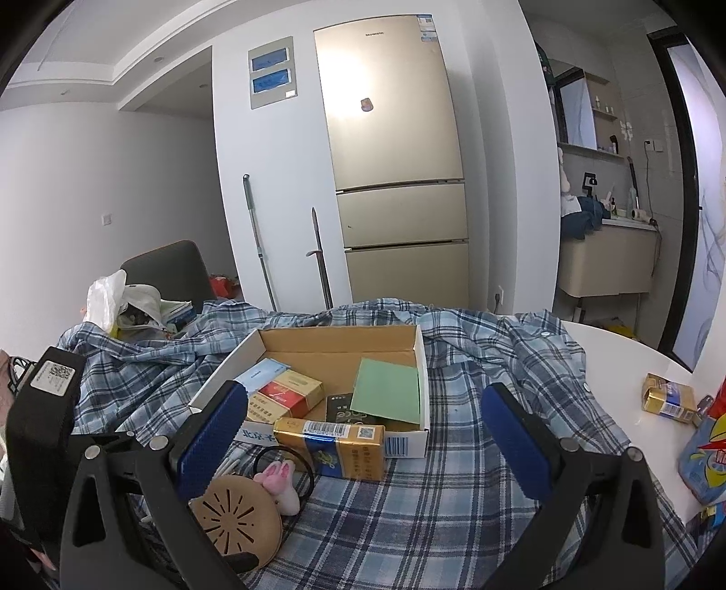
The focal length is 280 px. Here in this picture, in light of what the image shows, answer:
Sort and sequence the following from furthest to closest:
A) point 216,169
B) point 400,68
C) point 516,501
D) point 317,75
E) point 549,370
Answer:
point 216,169 → point 317,75 → point 400,68 → point 549,370 → point 516,501

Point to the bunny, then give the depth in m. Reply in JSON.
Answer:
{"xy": [279, 481], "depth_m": 0.174}

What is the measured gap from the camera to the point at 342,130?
964mm

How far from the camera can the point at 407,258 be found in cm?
114.0

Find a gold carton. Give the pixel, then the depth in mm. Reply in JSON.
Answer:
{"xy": [331, 447], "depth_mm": 188}

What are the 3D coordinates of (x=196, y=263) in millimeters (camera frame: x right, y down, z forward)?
(-635, -154, 928)

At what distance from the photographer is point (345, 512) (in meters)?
0.173

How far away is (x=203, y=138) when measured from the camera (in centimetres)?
270.0

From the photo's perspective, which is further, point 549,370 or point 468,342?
point 468,342

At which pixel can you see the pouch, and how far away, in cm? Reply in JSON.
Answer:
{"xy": [236, 522], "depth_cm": 13.1}

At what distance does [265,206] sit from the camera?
1646mm

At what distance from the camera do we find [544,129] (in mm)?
863

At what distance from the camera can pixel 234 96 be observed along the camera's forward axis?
1352 millimetres

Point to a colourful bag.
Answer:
(708, 458)

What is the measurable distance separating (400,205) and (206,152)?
3166mm

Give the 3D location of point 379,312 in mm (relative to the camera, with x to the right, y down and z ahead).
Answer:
(27, 14, 436)

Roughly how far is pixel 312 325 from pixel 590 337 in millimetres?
464

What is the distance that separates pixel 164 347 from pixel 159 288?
1.915 ft

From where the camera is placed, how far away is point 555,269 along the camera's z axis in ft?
3.645

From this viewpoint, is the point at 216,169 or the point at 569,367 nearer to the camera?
the point at 569,367

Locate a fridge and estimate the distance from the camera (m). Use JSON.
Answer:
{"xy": [395, 159], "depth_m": 0.985}

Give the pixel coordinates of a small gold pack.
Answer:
[669, 397]

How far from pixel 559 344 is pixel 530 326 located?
6.2 cm
